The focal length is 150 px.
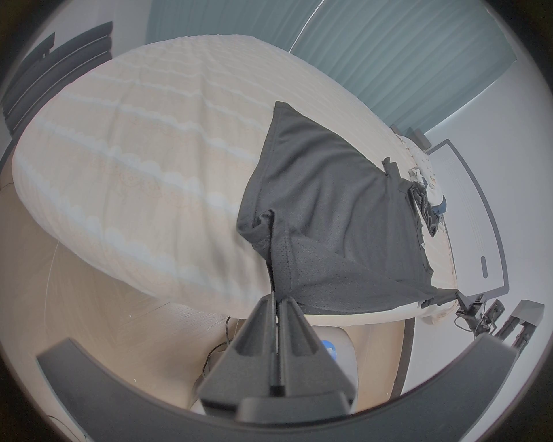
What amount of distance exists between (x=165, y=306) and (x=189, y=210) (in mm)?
488

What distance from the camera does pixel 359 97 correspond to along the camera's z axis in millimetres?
1103

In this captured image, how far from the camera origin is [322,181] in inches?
8.69

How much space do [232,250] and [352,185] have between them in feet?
0.80

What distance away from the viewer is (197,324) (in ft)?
1.37

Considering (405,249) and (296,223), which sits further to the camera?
(405,249)

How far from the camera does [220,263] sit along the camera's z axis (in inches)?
5.03

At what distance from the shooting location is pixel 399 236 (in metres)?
0.29

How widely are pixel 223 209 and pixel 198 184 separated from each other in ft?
0.12

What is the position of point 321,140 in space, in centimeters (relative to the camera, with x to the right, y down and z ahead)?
(9.0, -16.0, 26.8)

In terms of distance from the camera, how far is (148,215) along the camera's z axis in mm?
110

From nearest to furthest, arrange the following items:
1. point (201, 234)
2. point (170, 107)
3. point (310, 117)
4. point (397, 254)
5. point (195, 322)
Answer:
point (201, 234) < point (170, 107) < point (397, 254) < point (310, 117) < point (195, 322)

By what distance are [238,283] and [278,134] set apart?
0.22m

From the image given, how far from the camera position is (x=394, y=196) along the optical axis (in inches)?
14.01

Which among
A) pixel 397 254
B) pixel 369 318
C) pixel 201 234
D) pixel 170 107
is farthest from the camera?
pixel 397 254

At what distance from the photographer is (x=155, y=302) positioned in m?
0.38

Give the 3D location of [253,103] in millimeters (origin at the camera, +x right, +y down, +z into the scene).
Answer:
(-43, -222, 234)

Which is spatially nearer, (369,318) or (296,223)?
(296,223)

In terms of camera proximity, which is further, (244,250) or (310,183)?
(310,183)

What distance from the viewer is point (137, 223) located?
0.10 meters

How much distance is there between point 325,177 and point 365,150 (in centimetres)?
30.0

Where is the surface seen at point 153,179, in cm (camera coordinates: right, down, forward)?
(-12.1, -4.1, 12.0)

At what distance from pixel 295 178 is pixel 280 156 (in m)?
0.04
